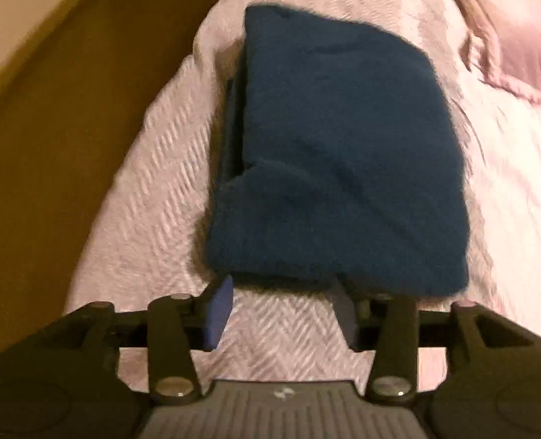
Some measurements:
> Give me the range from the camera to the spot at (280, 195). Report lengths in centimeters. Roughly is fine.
28 centimeters
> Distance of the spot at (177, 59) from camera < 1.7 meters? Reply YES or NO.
YES
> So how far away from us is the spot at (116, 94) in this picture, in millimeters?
1135 millimeters
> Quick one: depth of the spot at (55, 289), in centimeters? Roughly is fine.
87 centimeters
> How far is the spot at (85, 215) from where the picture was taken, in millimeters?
965 millimeters
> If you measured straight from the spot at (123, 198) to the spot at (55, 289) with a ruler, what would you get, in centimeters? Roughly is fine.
77 centimeters
